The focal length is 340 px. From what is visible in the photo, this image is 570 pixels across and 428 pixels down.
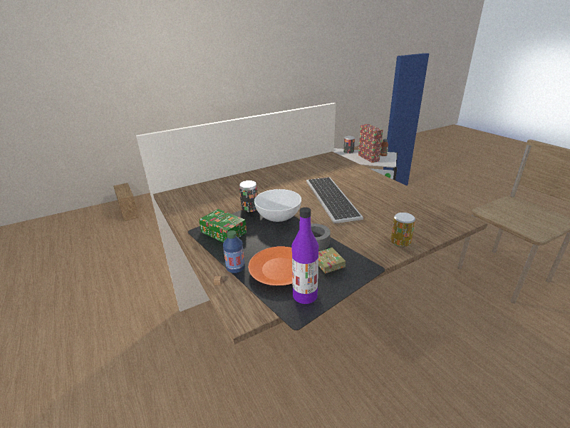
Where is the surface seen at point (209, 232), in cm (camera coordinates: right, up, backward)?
(-29.7, -7.5, -135.9)

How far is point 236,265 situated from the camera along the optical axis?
1.15 meters

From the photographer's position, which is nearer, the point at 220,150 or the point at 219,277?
the point at 219,277

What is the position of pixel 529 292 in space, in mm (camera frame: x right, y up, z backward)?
(1545, -498, -2179)

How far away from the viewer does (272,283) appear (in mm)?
1089

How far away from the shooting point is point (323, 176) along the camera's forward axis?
1854mm

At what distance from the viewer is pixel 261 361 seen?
1799mm

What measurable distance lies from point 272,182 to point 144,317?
45.29 inches

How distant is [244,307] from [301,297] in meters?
0.17

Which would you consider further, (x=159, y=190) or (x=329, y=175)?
(x=329, y=175)

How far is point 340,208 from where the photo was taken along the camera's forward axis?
150.6 cm

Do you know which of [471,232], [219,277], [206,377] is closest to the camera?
[219,277]

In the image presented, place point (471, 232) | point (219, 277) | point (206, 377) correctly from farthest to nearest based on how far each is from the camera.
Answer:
1. point (206, 377)
2. point (471, 232)
3. point (219, 277)

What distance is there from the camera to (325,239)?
4.112ft

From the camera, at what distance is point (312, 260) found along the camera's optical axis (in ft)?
3.14

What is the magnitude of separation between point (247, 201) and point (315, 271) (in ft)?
1.99

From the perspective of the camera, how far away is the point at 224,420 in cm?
153.9

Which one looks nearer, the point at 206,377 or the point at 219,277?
the point at 219,277

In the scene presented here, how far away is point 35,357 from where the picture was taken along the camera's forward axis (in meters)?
1.86

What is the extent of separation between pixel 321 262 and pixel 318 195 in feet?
1.76

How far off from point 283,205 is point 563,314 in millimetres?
1817

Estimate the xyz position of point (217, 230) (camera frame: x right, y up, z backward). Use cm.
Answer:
(-25.8, -6.4, -131.7)

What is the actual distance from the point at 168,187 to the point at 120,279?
1036mm
